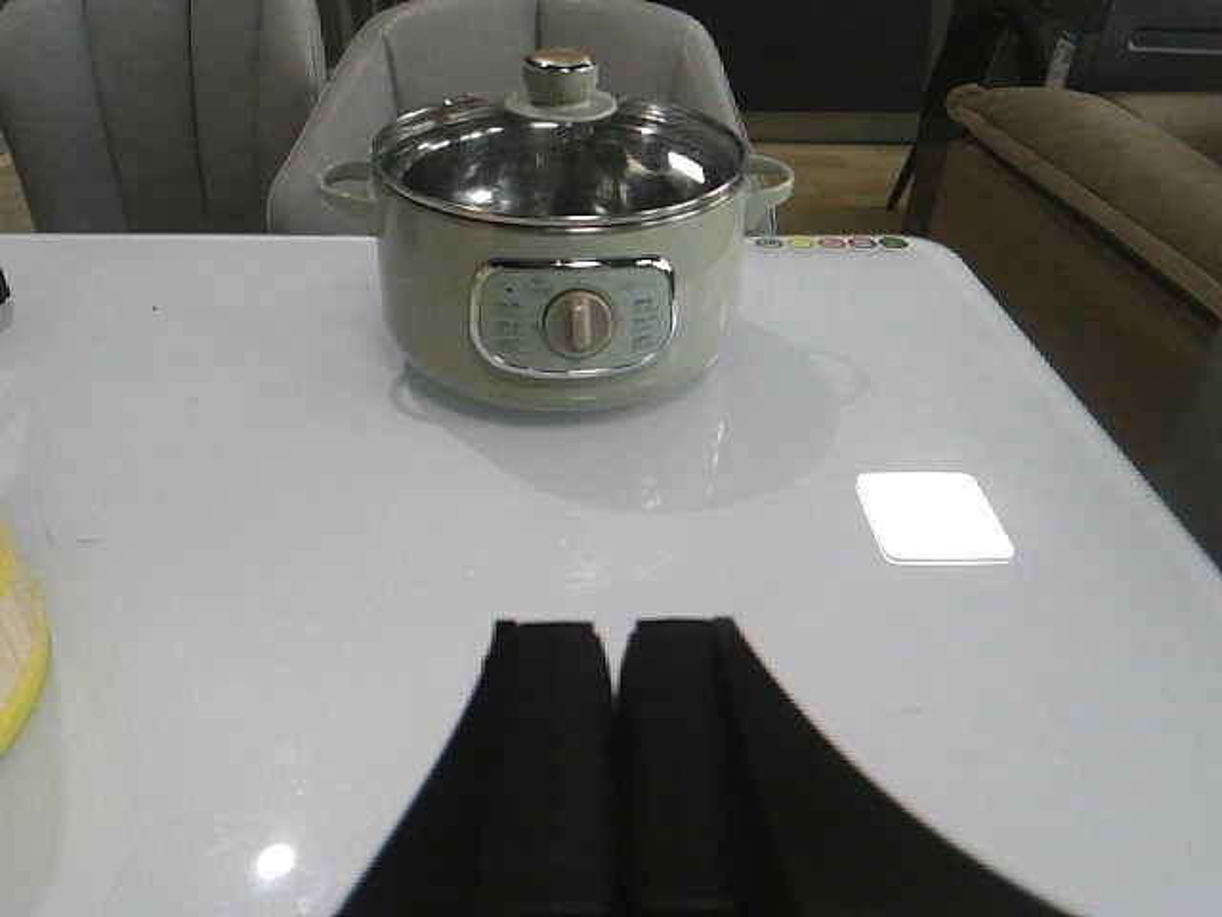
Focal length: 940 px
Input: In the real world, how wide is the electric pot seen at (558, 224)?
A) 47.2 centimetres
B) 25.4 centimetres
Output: B) 25.4 centimetres
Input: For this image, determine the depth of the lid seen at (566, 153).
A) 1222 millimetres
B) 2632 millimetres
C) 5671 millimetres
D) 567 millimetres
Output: D) 567 millimetres
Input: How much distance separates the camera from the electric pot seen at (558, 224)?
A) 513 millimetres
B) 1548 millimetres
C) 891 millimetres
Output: A) 513 millimetres
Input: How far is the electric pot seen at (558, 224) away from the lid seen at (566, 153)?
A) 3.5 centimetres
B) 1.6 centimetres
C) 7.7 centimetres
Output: C) 7.7 centimetres
